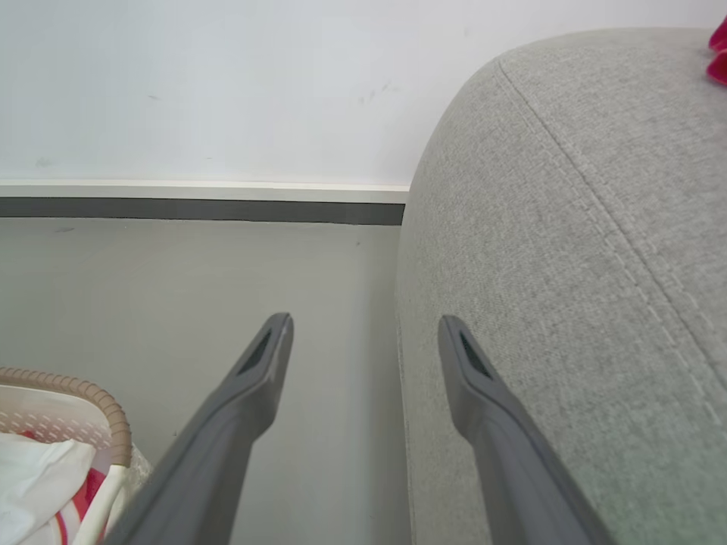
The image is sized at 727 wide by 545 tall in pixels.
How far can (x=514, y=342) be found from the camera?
121mm

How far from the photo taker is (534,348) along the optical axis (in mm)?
113

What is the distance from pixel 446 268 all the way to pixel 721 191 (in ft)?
0.340

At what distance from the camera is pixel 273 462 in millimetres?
354

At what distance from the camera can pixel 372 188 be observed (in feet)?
1.885

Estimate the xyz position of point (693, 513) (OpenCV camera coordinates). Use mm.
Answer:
(67, 49, 66)

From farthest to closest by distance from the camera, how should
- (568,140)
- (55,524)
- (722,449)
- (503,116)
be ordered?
(55,524), (503,116), (568,140), (722,449)

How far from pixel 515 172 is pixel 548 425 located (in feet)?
0.342

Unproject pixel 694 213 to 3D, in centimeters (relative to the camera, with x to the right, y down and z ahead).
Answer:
(9.4, -1.7, 10.1)

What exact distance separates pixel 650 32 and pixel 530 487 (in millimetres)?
250

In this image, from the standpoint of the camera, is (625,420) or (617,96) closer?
(625,420)

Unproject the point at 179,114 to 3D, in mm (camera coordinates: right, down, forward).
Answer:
(-245, -209, 505)

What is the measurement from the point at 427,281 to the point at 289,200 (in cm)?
42.3

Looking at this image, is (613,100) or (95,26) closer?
(613,100)

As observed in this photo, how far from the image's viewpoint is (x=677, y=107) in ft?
0.435

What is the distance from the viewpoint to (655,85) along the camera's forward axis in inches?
5.74

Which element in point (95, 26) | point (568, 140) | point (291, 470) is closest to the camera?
point (568, 140)

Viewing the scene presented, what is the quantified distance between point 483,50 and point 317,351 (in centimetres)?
41.0

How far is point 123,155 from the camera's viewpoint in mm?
545

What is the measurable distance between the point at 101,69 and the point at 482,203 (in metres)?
0.525

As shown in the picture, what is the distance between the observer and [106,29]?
1.417 ft

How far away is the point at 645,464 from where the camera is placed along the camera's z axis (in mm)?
77

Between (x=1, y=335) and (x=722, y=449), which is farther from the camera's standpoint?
(x=1, y=335)
